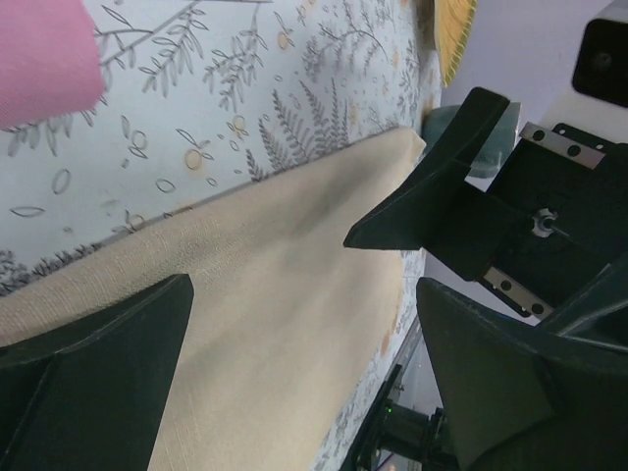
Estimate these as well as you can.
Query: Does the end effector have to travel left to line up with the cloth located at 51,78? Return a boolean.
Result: True
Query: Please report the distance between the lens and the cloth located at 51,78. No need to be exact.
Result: Around 85 millimetres
